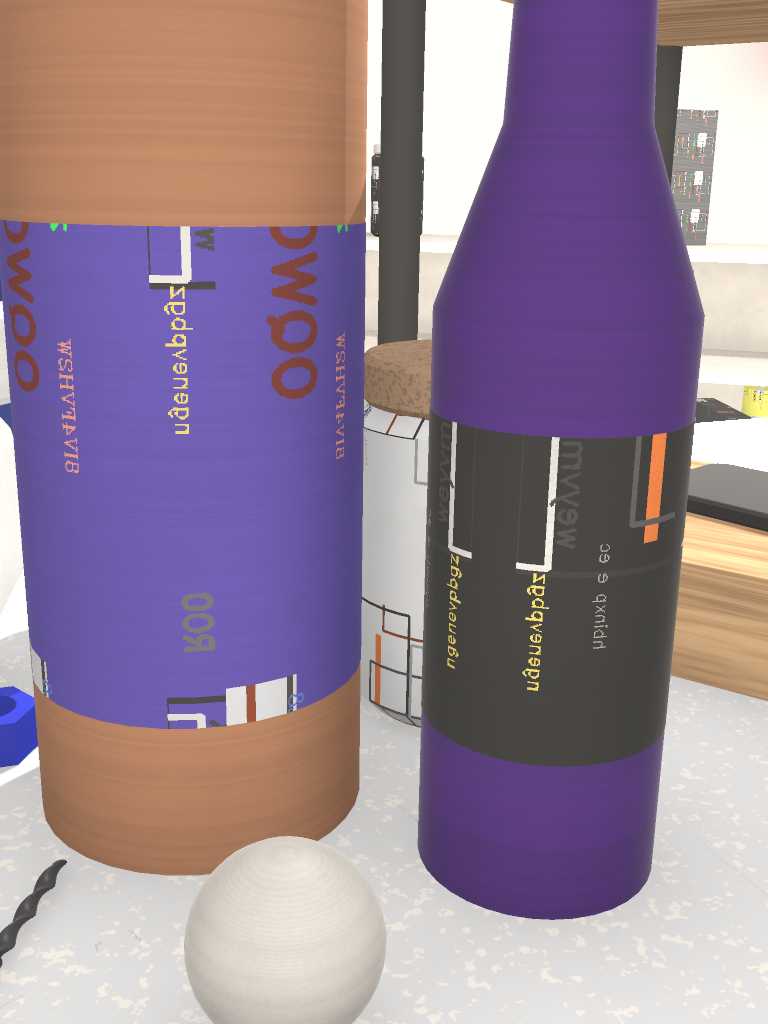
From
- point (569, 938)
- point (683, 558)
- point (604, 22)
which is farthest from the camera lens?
point (683, 558)

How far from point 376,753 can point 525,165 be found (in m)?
0.182

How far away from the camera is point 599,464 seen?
0.755 ft

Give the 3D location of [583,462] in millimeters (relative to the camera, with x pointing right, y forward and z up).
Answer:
(41, 230, 10)

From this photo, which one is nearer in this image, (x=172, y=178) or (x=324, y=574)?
(x=172, y=178)

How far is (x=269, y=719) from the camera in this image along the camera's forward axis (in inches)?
10.63

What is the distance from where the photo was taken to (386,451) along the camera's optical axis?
328 mm

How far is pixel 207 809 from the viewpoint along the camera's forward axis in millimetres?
271

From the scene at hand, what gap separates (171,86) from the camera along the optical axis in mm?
224

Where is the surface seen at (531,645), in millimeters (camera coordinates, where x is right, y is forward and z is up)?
(32, 242, -29)

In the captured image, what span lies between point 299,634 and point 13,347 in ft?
0.310

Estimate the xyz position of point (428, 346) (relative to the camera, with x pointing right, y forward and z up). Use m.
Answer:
(0.014, 0.359, 0.053)

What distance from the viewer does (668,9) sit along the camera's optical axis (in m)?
0.460

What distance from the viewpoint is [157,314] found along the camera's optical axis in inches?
9.30

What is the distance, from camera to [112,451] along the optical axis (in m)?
0.246

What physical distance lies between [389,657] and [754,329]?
62.16 inches

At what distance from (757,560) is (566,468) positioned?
259mm

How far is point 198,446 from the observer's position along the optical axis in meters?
0.245

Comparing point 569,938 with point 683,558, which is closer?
point 569,938

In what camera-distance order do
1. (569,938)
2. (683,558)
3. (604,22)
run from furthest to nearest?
(683,558), (569,938), (604,22)

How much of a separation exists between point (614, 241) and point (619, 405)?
33 millimetres
